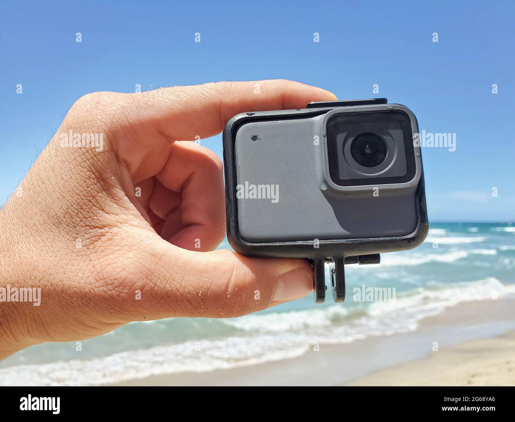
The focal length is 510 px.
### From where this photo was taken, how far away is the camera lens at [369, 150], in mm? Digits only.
179

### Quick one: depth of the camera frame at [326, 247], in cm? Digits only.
17.3

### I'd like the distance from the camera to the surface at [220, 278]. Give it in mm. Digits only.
171

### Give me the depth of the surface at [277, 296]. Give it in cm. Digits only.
17.8

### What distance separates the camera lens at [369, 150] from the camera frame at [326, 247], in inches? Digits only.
1.5

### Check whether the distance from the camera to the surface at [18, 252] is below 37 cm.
yes

